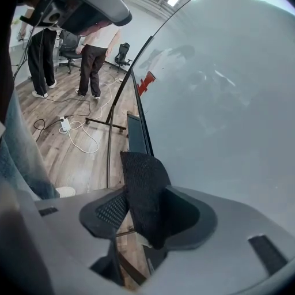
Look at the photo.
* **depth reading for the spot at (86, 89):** 111.8 cm
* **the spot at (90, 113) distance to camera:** 112.0 cm
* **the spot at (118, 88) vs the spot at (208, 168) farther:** The spot at (118, 88)
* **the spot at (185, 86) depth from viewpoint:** 12.7 cm
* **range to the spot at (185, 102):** 12.4 cm
